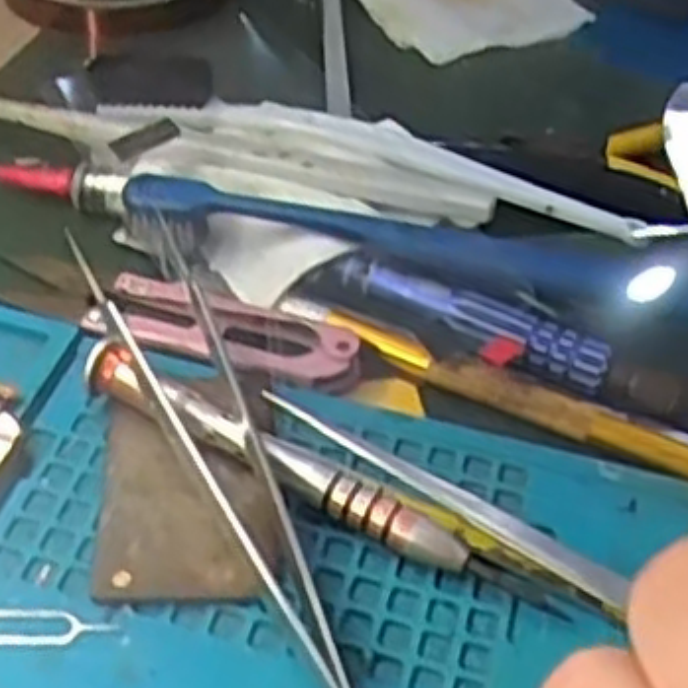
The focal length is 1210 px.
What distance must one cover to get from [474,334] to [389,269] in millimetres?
27

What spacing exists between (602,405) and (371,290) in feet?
0.211

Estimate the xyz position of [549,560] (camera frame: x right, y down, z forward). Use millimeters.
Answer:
(41, 43, 250)

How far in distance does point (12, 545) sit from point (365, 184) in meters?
0.134

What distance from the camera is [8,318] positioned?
0.974ft

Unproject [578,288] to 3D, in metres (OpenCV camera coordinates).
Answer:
(0.059, -0.014, 0.304)

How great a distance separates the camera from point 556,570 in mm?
248

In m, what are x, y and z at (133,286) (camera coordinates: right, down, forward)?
(-0.055, -0.015, 0.311)

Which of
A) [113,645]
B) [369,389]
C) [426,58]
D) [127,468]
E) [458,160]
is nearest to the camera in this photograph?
[113,645]

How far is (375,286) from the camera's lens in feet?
1.016

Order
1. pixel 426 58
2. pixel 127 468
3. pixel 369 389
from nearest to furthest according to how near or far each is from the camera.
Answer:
pixel 127 468 < pixel 369 389 < pixel 426 58

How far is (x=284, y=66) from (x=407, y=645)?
0.235 metres

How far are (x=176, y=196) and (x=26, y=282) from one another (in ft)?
0.150

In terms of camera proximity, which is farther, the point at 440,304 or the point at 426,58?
the point at 426,58

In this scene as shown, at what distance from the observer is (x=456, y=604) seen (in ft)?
0.815

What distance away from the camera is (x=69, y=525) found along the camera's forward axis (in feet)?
0.842

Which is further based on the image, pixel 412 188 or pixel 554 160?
pixel 554 160

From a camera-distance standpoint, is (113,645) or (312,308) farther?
(312,308)

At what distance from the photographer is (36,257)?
0.319 metres

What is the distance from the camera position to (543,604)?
246mm

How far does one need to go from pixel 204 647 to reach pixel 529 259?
0.128 metres

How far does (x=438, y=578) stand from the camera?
0.251 metres

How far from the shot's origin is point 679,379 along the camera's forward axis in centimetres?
29.3
